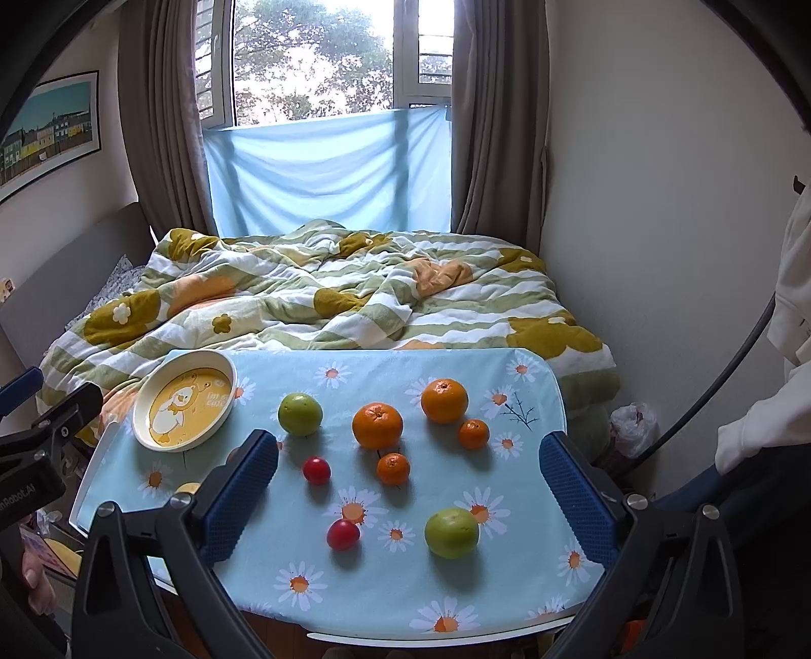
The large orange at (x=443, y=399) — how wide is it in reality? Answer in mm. 58
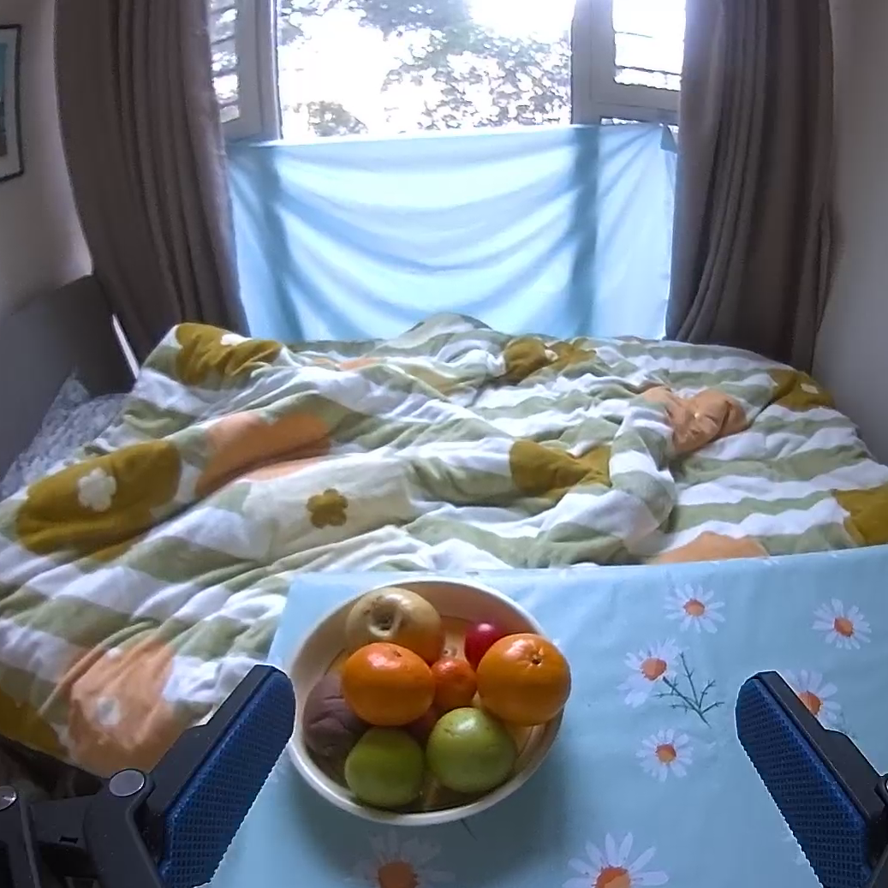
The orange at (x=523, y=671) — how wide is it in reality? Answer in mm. 57
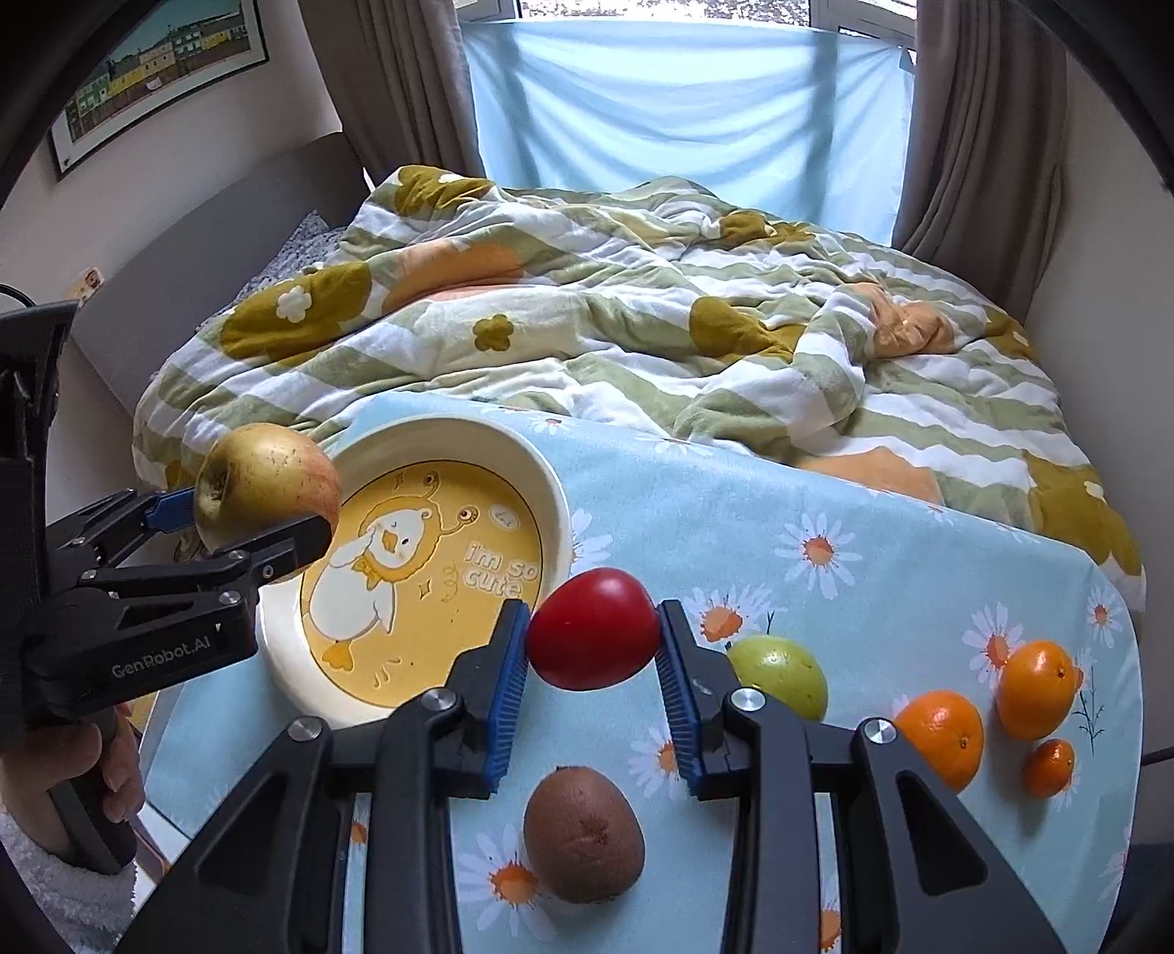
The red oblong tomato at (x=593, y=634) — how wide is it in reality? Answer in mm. 34
